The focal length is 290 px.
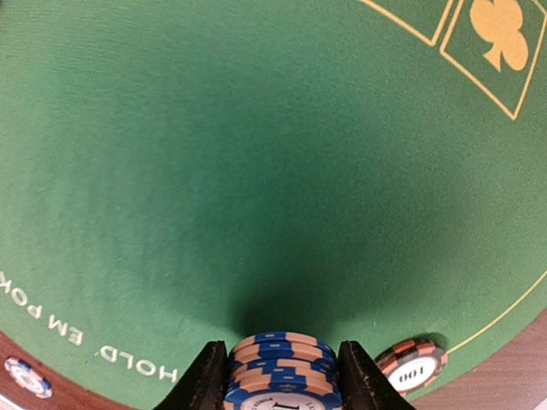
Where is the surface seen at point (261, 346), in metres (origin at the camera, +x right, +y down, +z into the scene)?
(-0.005, 0.043, 0.080)

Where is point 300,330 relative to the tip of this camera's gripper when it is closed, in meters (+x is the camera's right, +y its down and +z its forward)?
(0.007, -0.005, 0.013)

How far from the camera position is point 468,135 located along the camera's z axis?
0.273ft

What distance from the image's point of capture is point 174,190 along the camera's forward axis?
84 mm

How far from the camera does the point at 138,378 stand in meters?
0.113

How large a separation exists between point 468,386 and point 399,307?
12.6cm

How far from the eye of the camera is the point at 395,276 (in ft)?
0.327

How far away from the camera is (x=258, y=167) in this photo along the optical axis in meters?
0.083

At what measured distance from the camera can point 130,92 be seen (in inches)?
2.87

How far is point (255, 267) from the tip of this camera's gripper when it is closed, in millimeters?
34

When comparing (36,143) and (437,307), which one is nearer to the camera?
(36,143)

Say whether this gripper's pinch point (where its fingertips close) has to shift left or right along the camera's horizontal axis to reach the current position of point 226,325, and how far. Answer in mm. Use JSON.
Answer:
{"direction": "left", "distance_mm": 21}

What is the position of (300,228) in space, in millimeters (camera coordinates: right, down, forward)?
(7, 8, 90)

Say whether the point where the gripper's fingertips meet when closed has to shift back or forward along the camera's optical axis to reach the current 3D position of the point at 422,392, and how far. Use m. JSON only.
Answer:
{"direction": "forward", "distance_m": 0.040}

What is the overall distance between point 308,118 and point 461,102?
53 mm

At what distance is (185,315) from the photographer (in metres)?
0.100

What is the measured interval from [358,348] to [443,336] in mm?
70

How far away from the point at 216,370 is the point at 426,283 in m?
0.084

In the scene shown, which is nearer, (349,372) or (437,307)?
(349,372)

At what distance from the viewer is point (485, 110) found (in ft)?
0.263

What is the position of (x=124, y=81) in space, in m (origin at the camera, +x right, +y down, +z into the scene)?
(-0.045, -0.035, 0.072)

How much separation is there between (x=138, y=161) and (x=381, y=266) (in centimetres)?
8.8

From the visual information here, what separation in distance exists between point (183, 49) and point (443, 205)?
3.84 inches

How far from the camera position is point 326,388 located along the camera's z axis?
0.225ft
